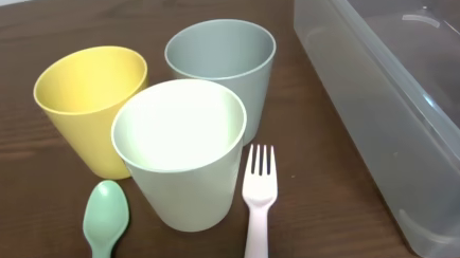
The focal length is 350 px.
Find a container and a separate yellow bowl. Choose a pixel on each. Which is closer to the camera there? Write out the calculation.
Container: pixel (417, 32), depth ≈ 37.1 cm
Separate yellow bowl: pixel (86, 85), depth ≈ 26.9 cm
Comparison: 26.9 < 37.1
Closer: separate yellow bowl
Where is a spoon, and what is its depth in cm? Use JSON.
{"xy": [105, 219], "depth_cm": 24.8}
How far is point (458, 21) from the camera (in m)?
0.358
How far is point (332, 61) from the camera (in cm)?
28.5
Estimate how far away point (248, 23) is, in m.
0.256
